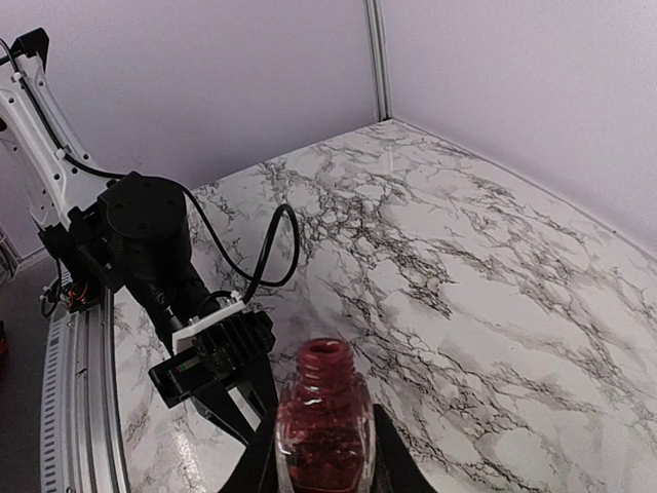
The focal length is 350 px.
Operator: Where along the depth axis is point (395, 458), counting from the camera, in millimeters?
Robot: Approx. 66 mm
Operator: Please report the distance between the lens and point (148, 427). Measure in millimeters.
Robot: Approx. 312 mm
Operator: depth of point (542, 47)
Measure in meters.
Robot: Approx. 0.436 m
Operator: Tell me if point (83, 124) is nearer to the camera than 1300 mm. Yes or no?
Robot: Yes
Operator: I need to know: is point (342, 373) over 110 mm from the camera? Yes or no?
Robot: No
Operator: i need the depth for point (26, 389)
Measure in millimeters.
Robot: Approx. 359 mm
